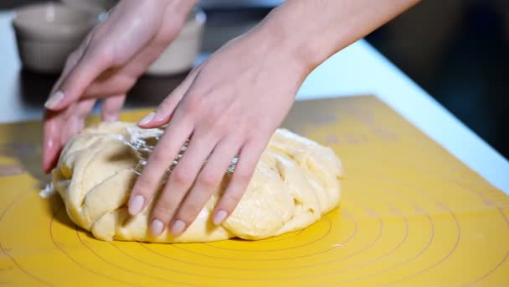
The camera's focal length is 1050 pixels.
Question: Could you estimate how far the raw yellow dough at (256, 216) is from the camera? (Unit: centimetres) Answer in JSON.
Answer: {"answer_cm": 87}

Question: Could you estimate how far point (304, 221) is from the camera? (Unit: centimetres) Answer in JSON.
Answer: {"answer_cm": 90}

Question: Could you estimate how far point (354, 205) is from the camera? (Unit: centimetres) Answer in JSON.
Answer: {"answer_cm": 95}

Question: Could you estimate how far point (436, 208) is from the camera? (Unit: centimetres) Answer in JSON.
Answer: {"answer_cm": 95}

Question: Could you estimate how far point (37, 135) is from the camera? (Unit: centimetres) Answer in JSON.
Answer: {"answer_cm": 107}

